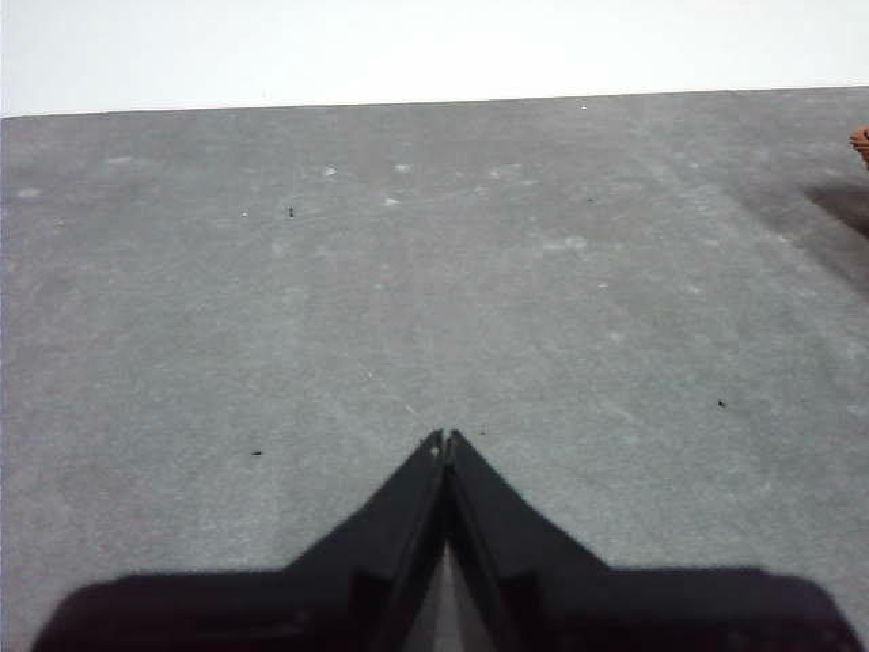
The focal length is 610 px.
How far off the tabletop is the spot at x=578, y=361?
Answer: approx. 0.0cm
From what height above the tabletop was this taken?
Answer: approx. 20.1cm
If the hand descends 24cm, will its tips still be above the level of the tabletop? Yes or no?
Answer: no
